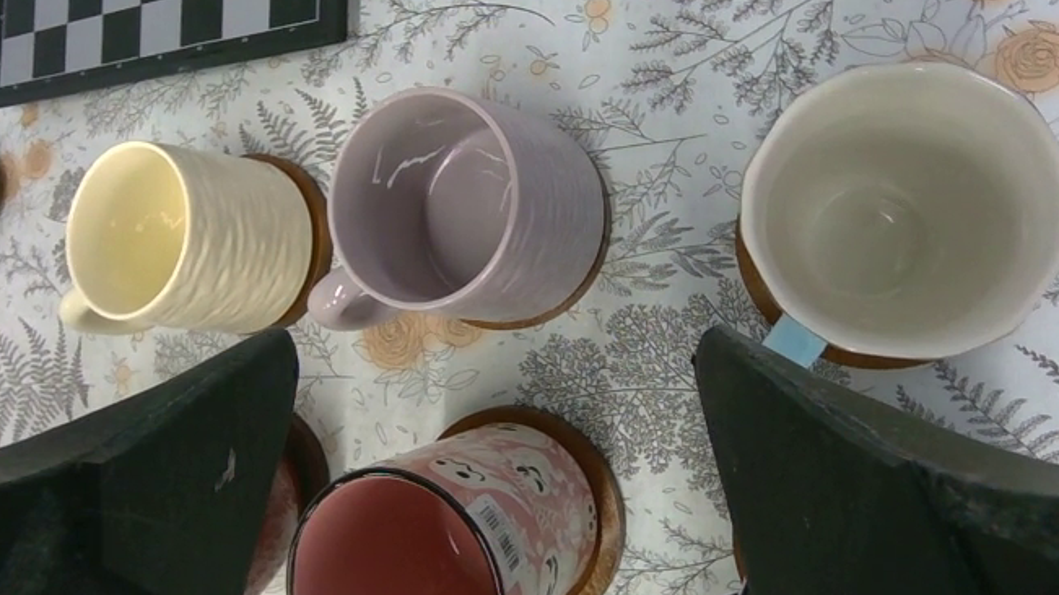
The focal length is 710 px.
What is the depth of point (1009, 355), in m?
0.280
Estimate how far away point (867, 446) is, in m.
0.082
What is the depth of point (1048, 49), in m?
0.283
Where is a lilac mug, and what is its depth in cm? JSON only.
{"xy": [466, 189], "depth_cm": 37.3}
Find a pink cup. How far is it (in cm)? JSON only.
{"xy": [443, 547], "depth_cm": 29.0}
